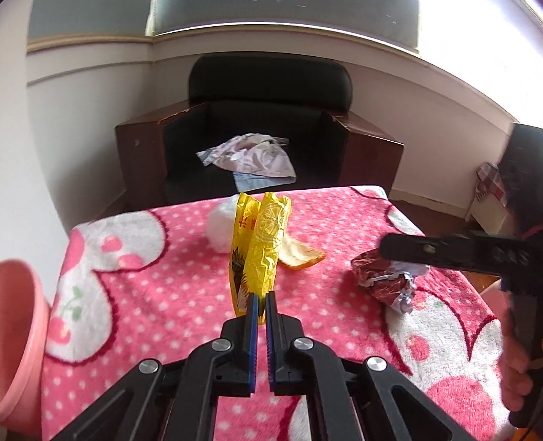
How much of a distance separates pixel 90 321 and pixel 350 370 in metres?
0.228

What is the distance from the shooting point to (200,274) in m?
0.231

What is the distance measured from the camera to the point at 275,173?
0.733 metres

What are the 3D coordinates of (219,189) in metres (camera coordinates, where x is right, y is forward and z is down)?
(-0.152, 0.680, -0.093)

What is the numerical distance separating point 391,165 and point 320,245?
492 mm

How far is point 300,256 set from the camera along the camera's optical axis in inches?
10.32

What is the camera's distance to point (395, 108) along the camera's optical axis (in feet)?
3.681

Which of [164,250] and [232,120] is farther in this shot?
[232,120]

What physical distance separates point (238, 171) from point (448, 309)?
26.50 inches

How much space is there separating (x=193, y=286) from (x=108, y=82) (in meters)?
1.212

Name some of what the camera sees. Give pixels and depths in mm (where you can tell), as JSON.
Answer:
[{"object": "pink bin", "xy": [2, 340]}, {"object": "desk", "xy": [173, 298], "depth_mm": 201}]

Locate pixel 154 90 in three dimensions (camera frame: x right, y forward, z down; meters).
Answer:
(-0.746, 1.223, -0.869)

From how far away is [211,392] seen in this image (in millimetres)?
57

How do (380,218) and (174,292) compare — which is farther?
(380,218)

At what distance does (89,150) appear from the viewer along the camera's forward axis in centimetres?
83.3

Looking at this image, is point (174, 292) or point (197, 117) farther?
point (197, 117)

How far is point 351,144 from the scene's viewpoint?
1.986ft

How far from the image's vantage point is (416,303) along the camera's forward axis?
219 mm
